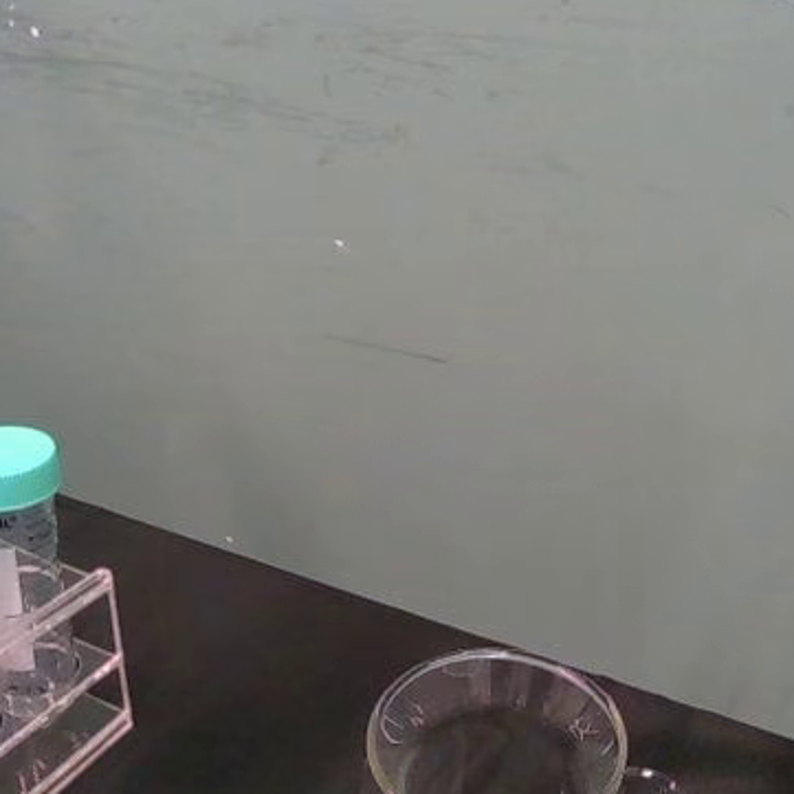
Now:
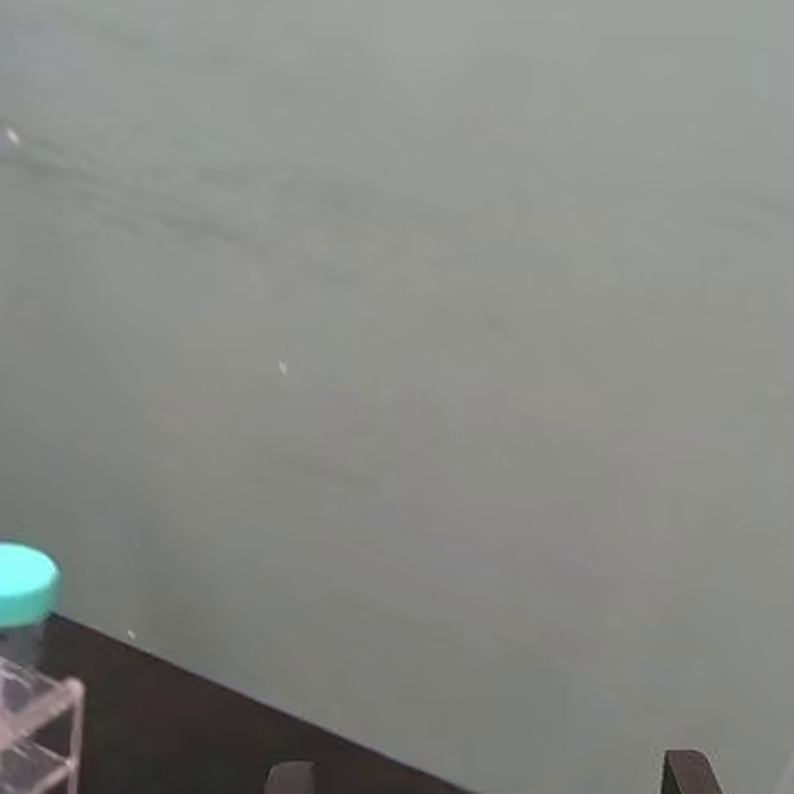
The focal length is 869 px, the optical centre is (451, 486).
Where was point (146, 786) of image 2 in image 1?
[209, 677]
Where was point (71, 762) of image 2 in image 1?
[117, 655]
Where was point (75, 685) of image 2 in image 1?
[105, 574]
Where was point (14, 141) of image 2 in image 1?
[37, 38]
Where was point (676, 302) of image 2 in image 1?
[767, 103]
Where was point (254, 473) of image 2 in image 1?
[326, 362]
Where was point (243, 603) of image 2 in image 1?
[333, 498]
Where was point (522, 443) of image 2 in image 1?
[603, 293]
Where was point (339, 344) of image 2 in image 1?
[396, 209]
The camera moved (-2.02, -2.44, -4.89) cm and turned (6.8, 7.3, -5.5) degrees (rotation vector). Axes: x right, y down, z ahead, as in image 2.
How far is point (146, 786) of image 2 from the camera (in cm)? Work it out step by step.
Match in image 1: (209, 677)
Lens distortion: small
Without the rotation = (209, 677) rotated by (-6.8, -7.3, 5.5) degrees = (50, 769)
Shift in x = 50 - 146 = -96 px
Pixels from centre = 50 - 451 = -401 px
Depth = (focal length × move right - pixels from centre × move ahead) / shift = (869 × (-2.02) - (-401) × (-4.89)) / (-96) = (-1755.38 - 1960.89) / (-96) = -3716.27 / (-96) = 38.7 cm
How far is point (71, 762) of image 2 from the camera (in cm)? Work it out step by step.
Match in image 1: (117, 655)
Lens distortion: small
Without the rotation = (117, 655) rotated by (-6.8, -7.3, 5.5) degrees = (-52, 737)
Shift in x = -52 - 71 = -123 px
Pixels from centre = -52 - 451 = -503 px
Depth = (focal length × move right - pixels from centre × move ahead) / shift = (869 × (-2.02) - (-503) × (-4.89)) / (-123) = (-1755.38 - 2459.67) / (-123) = -4215.05 / (-123) = 34.3 cm
